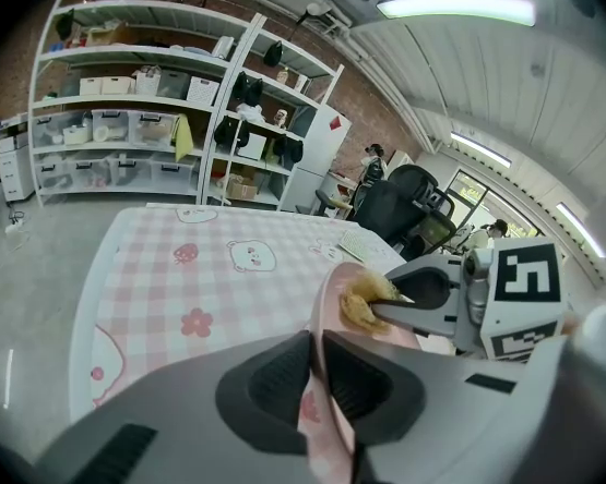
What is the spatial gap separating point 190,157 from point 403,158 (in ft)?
12.422

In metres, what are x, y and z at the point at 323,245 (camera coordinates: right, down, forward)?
(0.049, 0.009, 0.390)

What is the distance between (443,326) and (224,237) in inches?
12.61

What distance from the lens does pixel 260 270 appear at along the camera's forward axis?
0.807 ft

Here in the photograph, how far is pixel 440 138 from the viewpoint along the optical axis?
283.0 centimetres

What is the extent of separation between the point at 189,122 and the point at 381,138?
10.573 feet

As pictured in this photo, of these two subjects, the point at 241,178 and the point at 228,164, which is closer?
the point at 228,164

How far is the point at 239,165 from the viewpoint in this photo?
195.1 cm

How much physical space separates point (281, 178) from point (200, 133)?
42.74 inches

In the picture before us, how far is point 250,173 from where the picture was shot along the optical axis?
2098mm

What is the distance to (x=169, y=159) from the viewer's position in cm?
121.2

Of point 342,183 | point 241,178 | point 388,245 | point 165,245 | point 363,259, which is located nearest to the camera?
point 165,245

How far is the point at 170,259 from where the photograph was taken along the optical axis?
190mm

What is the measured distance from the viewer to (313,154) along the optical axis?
75.69 inches

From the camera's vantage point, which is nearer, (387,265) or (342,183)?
(387,265)

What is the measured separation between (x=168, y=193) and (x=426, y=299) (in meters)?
2.015

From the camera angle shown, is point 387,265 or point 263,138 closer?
point 387,265

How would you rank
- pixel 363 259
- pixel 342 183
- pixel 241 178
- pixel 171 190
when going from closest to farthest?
1. pixel 363 259
2. pixel 171 190
3. pixel 241 178
4. pixel 342 183

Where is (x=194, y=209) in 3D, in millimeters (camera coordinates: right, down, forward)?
(-216, -66, 298)

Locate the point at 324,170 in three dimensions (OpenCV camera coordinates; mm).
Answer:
(292, -984, 2155)

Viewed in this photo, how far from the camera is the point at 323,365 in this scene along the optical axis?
89 mm

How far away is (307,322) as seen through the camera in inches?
8.05
